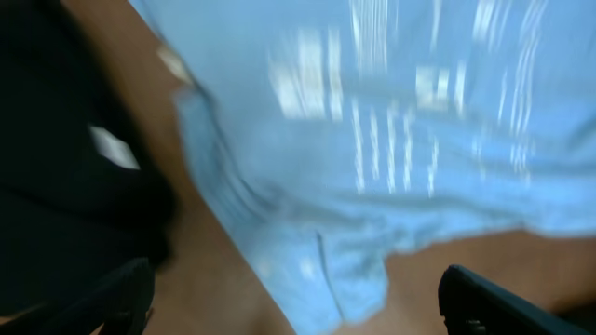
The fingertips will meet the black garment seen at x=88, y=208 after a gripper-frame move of 17 cm to the left, 7 cm down and 13 cm forward.
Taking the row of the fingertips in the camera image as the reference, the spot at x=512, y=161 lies above it.
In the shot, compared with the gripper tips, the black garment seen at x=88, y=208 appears higher.
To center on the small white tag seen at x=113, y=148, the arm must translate left.
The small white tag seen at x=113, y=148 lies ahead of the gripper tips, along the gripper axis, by 15 cm.
